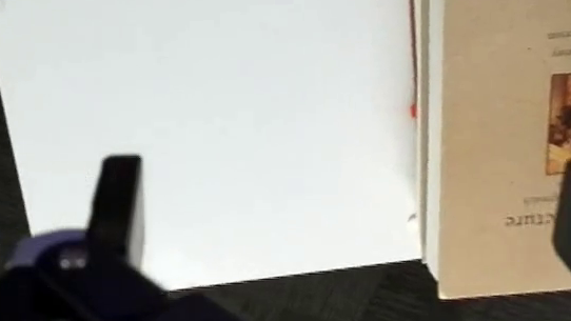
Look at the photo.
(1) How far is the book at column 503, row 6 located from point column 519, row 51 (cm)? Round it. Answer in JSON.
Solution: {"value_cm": 3}
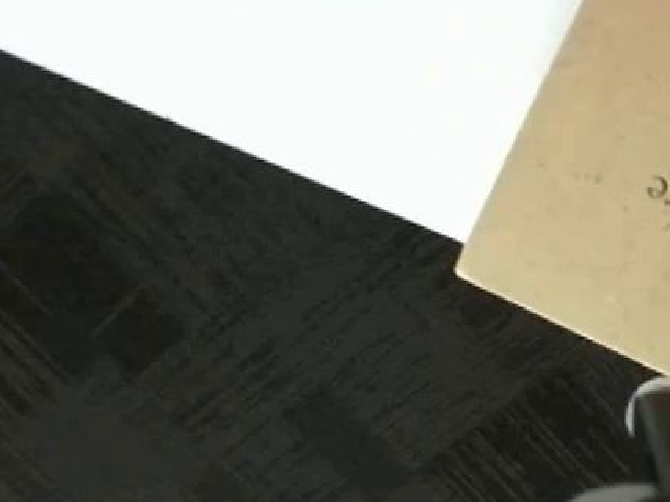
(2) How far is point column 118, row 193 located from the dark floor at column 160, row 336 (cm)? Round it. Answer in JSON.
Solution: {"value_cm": 15}
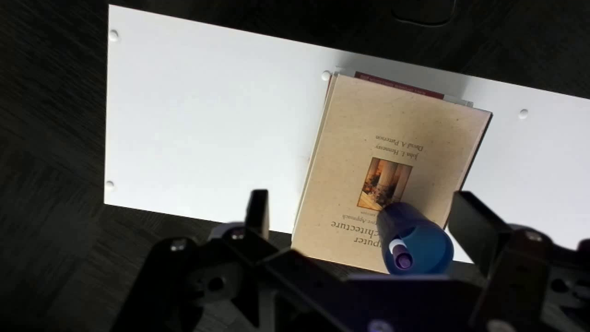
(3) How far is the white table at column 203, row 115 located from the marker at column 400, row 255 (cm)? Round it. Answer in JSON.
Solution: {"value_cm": 33}
